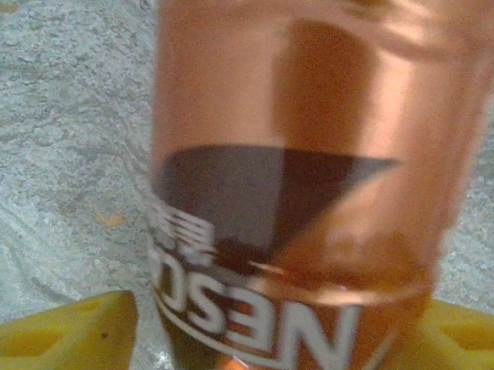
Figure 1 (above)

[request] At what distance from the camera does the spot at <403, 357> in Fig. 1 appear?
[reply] 7.5 cm.
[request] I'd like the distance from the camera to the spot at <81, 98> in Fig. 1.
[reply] 9.6 cm.
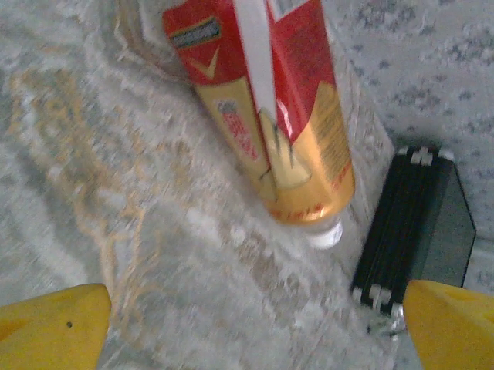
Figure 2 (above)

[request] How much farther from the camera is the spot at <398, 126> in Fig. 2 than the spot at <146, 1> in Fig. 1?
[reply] 29.9 cm.
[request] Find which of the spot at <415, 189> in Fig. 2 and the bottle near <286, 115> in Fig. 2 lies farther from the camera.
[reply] The spot at <415, 189> in Fig. 2.
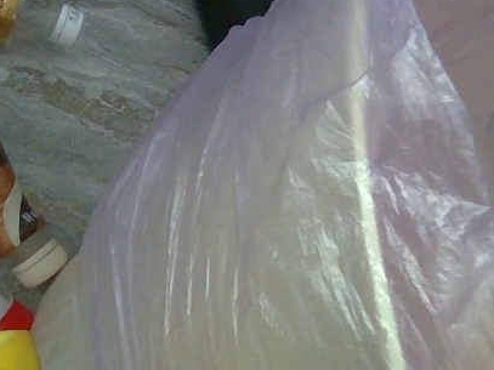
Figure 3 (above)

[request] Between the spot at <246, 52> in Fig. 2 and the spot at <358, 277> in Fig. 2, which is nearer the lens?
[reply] The spot at <246, 52> in Fig. 2.
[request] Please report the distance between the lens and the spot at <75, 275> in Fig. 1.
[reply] 10.4 cm.
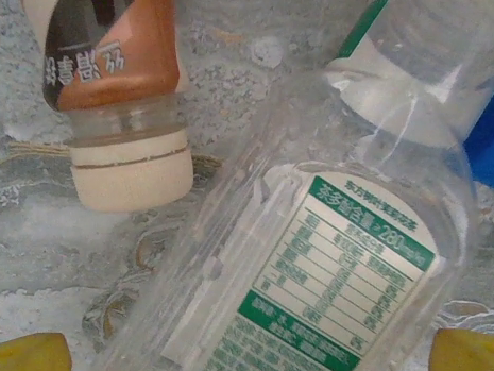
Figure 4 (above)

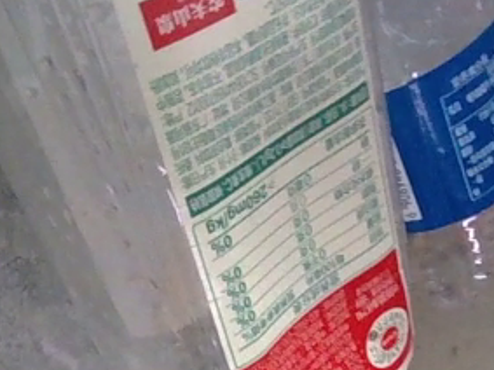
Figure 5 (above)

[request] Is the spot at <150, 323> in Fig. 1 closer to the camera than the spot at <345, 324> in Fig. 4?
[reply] No.
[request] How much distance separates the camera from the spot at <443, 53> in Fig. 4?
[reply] 9.9 cm.
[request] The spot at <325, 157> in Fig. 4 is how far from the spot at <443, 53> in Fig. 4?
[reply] 4.3 cm.
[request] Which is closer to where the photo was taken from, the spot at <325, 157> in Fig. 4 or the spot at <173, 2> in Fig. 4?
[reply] The spot at <325, 157> in Fig. 4.
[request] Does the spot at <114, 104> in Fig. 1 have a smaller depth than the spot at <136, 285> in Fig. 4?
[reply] Yes.
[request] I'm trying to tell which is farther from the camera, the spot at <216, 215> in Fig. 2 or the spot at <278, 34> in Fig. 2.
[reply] The spot at <216, 215> in Fig. 2.
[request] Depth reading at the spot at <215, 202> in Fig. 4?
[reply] 8.9 cm.
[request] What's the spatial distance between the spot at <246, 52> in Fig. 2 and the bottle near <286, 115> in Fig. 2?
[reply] 3.5 cm.
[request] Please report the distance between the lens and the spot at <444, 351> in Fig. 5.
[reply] 21.7 cm.
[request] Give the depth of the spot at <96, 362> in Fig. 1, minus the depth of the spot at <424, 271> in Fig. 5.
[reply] -10.9 cm.
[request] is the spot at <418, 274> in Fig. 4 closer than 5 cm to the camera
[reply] No.
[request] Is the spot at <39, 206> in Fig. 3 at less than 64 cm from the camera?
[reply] Yes.
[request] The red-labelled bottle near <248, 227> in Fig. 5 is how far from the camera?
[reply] 10.5 cm.
